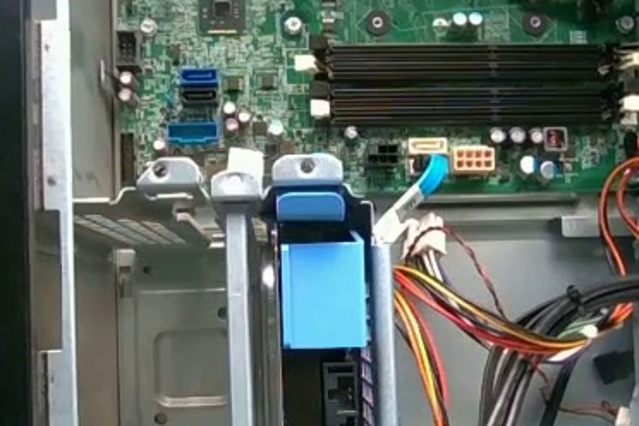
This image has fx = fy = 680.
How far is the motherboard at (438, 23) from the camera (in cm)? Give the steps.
Real size ≈ 25.0 cm
Opposite edges: (117, 23), (636, 23)
Size in pixels = 636 − 117 = 519 px
Distance = focal length × real size ÷ size in pixels = 680 × 25.0 ÷ 519 = 32.8 cm
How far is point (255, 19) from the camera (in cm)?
32.1
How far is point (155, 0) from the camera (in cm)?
31.9
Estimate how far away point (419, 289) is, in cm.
27.2
